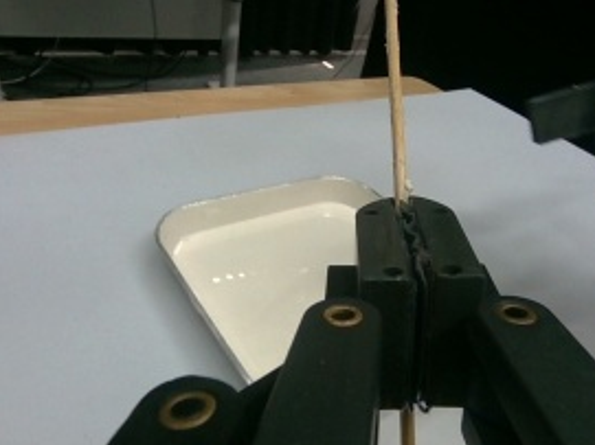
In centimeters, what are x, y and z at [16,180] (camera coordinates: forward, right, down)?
(31.8, -17.3, -2.6)

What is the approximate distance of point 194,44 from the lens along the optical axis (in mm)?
2183

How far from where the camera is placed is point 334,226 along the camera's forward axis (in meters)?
0.32

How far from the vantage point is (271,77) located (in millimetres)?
2287

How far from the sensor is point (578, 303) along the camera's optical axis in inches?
11.61

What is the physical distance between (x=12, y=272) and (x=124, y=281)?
0.173ft

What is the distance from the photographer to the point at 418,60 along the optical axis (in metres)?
1.29

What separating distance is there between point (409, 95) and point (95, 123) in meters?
0.36

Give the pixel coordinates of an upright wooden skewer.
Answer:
(394, 80)

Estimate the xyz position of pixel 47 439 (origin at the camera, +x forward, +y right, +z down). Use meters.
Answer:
(0.191, -0.093, 0.082)

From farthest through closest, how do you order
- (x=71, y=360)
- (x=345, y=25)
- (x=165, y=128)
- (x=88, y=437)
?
(x=345, y=25) → (x=165, y=128) → (x=71, y=360) → (x=88, y=437)

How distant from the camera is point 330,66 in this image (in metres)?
2.51

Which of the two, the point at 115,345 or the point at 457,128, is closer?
the point at 115,345

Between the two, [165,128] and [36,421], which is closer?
[36,421]

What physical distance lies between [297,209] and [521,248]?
0.17 meters

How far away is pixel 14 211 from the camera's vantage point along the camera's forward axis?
0.964 ft

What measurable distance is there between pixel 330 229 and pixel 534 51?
0.86 m

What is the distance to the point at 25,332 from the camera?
229 millimetres
